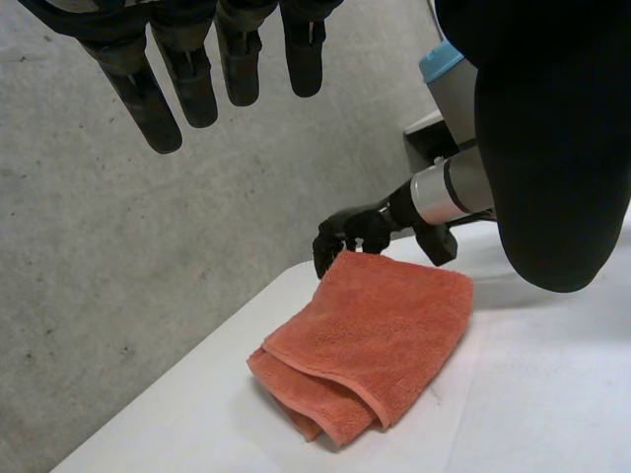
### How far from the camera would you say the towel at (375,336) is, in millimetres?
Somewhere near 381 millimetres.

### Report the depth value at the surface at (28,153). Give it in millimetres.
Somewhere near 592 millimetres.

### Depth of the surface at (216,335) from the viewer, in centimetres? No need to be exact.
The camera is 75 centimetres from the surface at (216,335).

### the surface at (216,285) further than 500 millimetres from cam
Yes.

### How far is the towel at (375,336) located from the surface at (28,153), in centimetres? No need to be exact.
Looks like 59 centimetres.

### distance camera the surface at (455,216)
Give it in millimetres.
The camera is 395 millimetres from the surface at (455,216).

